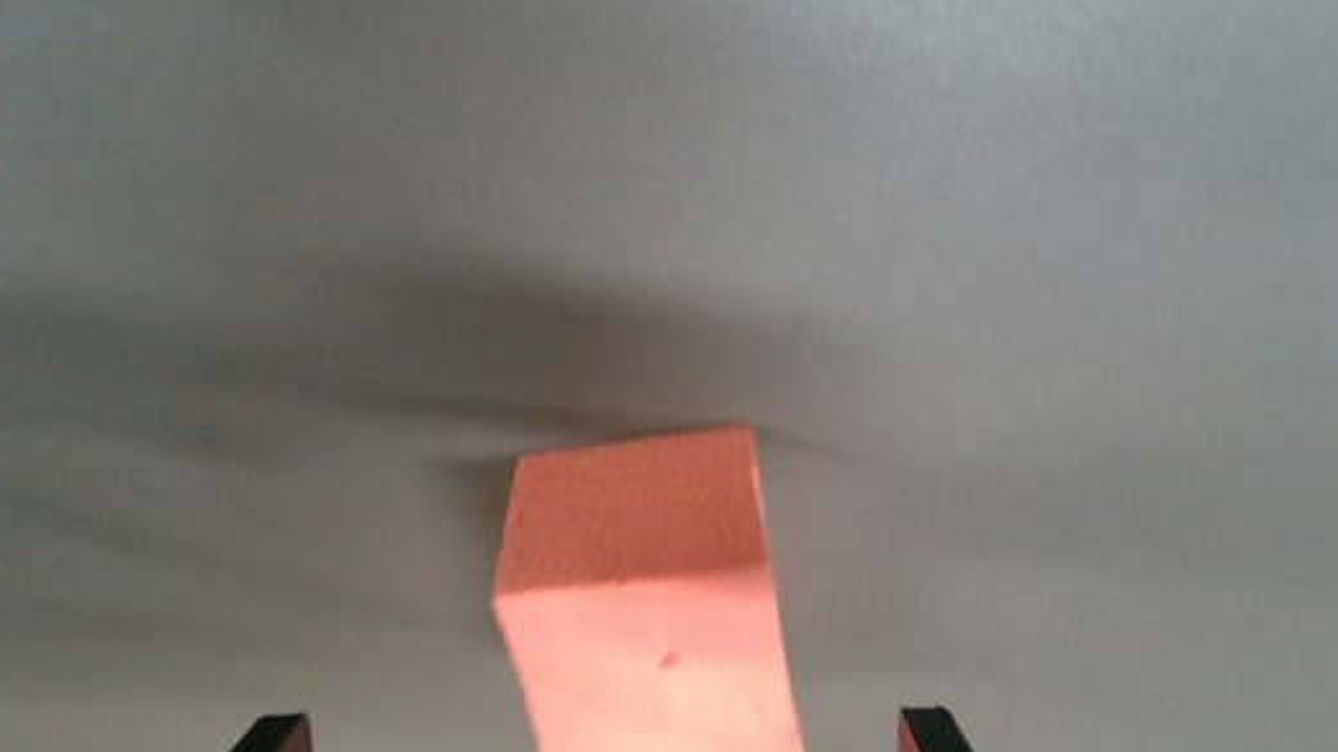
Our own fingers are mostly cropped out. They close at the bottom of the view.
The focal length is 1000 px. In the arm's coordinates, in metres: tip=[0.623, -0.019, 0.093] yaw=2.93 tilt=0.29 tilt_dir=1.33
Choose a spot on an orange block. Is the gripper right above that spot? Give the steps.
Orange block: at (635, 583)
Going straight down, the gripper lands at: (622, 550)
Error right in the image ≈ 0.003 m
Error up in the image ≈ -0.001 m
Image right, in the arm's axes = (cos(yaw), sin(yaw)) = (cos(2.93), sin(2.93)) = (-0.978, 0.210)
Image up, in the arm's axes = (-sin(yaw), cos(yaw)) = (-0.210, -0.978)
Move = error right · image right + error up · image up = 0.003 · (-0.978, 0.210) + (-0.001) · (-0.210, -0.978) = (-0.003, 0.002) m
Target = tip + move = (0.623, -0.019) + (-0.003, 0.002) = (0.620, -0.017) m
Distance to move = √((-0.003)² + 0.002²) = 0.004 m
Lined up (within 0.02 m)? 0.004 < 0.02, so yes
